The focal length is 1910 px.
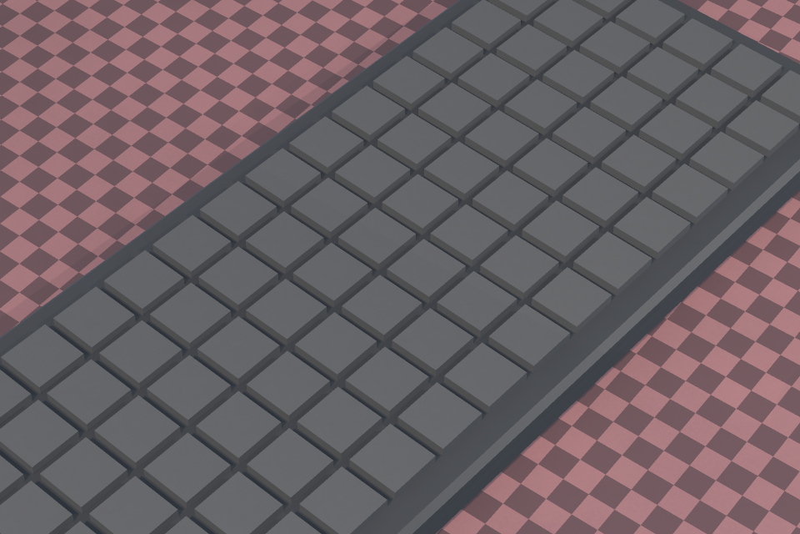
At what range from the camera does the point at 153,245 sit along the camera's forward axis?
0.552 m

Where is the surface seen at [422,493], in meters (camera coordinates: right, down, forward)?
(0.006, 0.059, 0.496)

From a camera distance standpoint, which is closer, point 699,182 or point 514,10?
point 699,182

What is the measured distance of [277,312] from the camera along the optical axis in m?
0.535

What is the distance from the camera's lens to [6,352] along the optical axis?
52.8 cm

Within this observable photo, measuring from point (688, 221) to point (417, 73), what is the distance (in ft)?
0.332

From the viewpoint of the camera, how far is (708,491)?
51.4cm

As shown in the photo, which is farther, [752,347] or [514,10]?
[514,10]

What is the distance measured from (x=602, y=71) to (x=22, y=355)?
0.673ft

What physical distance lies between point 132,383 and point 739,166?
194 mm

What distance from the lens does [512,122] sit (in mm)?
588

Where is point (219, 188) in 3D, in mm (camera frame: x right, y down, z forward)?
(-54, -24, 572)

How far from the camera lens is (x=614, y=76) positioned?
607mm

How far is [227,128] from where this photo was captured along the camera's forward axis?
610 mm

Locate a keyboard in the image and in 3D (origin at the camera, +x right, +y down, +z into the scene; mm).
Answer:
(400, 279), at (0, 3, 544)

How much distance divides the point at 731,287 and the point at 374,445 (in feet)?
0.421

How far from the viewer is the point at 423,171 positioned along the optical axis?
1.894 feet

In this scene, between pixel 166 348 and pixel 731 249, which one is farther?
pixel 731 249
